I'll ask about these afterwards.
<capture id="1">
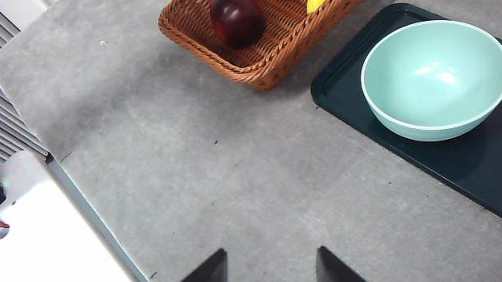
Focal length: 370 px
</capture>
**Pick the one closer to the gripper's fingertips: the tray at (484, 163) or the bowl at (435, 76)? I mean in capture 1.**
The tray.

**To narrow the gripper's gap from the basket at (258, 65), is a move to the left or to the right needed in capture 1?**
Left.

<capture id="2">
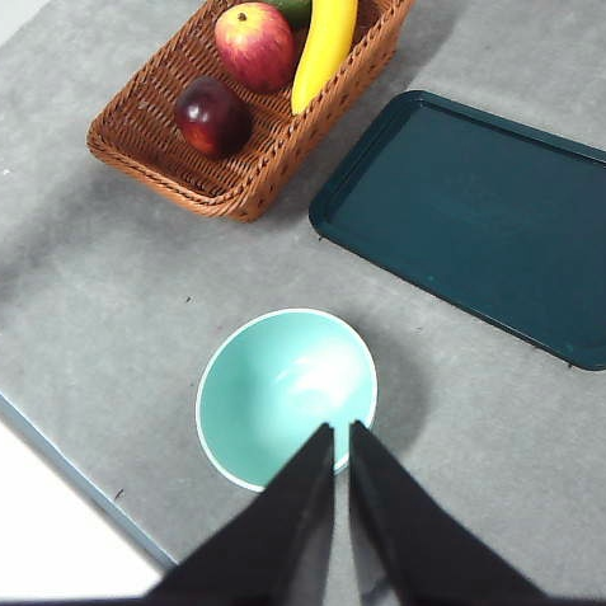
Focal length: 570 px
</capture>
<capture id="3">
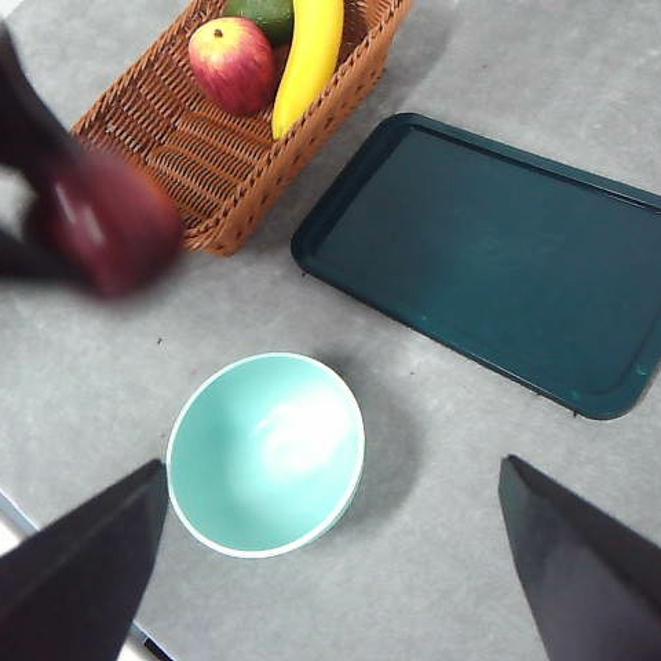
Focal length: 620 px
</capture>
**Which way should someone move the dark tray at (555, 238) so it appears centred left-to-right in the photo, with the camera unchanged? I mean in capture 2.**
Left.

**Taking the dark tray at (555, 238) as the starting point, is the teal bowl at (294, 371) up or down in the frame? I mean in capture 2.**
Down.

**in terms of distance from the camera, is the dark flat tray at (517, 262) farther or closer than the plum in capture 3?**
Farther.

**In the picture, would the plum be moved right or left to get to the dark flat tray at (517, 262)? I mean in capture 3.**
Right.

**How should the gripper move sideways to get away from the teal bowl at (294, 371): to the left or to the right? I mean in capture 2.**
Right.

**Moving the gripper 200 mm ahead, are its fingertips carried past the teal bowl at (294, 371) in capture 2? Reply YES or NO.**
NO.

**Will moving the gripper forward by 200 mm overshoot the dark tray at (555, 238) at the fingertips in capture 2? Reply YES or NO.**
NO.

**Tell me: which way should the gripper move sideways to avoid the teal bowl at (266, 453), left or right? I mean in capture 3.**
Right.

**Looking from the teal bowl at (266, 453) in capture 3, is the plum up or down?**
Up.

